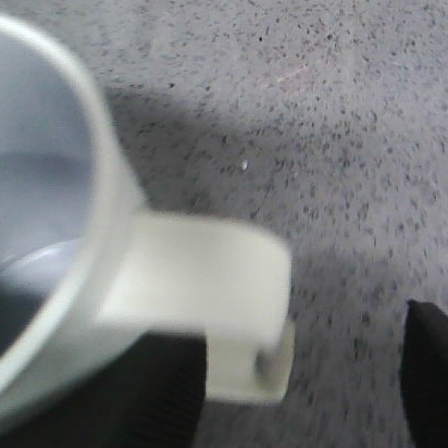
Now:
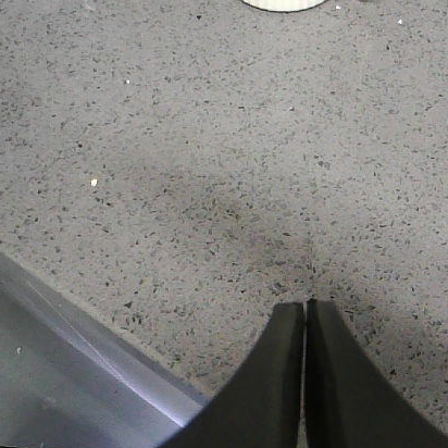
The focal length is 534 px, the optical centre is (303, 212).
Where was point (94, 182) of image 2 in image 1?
out of view
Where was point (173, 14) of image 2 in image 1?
out of view
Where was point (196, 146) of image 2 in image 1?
out of view
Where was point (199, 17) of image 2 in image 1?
out of view
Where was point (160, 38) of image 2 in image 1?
out of view
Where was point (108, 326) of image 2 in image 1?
out of view
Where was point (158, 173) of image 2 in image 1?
out of view
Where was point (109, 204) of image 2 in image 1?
out of view
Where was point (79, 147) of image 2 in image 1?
out of view
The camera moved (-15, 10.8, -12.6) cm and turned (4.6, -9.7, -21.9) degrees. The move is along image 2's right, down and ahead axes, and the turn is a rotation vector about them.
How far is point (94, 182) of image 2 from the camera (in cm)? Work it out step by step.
Same point in image 1: out of view, so can't triangulate
Depth by eye ≈ 25.8 cm
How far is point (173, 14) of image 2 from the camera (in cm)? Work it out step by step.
Same point in image 1: out of view, so can't triangulate
Depth by eye ≈ 31.7 cm
